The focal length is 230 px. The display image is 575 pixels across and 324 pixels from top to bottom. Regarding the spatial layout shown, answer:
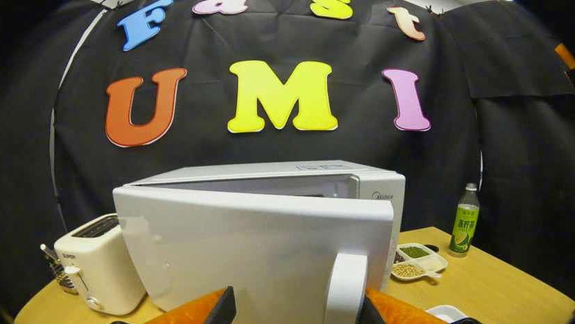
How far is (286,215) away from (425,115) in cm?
78.1

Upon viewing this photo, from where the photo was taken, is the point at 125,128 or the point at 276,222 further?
the point at 125,128

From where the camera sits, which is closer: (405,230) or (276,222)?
(276,222)

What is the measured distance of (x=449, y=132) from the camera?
69.1 cm

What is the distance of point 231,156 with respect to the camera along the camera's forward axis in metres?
0.614

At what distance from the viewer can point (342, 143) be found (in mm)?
656

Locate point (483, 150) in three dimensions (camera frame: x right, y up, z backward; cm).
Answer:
(82.4, 10.6, -66.7)

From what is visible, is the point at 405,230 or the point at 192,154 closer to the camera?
the point at 192,154

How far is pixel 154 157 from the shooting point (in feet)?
1.845

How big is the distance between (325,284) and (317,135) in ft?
1.846

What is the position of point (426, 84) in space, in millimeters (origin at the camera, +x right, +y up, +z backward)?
(526, 370, -690)

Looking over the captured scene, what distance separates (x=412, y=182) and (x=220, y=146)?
630 mm

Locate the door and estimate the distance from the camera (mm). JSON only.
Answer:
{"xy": [252, 269], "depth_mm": 141}

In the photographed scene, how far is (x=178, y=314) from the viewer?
8.2 centimetres

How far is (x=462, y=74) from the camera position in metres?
0.689

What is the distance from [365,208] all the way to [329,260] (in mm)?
44

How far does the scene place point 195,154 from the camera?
591 millimetres

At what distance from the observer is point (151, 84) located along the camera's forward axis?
0.567 meters
